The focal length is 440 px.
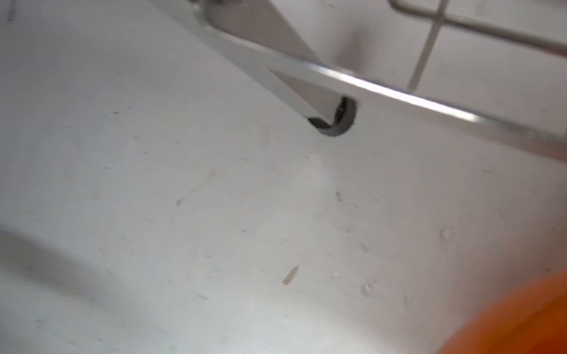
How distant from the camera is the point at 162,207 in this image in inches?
7.06

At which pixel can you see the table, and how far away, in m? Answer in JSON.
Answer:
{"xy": [53, 146], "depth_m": 0.202}

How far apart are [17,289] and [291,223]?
0.12 m

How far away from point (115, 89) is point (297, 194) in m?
0.09

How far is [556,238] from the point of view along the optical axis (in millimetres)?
121

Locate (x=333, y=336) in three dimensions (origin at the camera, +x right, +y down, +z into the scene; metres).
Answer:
(0.018, 0.053, 0.148)

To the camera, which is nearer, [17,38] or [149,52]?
[149,52]

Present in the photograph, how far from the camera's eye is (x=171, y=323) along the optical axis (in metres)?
0.17

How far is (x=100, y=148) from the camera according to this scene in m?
0.19

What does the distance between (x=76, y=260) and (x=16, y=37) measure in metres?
0.09

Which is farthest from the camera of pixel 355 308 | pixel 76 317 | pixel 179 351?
pixel 76 317

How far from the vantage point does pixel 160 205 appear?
0.18 meters

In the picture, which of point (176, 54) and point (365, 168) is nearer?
point (365, 168)

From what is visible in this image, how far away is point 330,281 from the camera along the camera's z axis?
15.0 centimetres

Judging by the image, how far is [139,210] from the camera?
18.3 cm

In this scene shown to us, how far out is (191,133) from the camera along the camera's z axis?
0.578ft

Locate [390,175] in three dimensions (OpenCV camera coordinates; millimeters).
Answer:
(37, 0, 144)

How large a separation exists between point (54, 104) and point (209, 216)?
3.21 inches
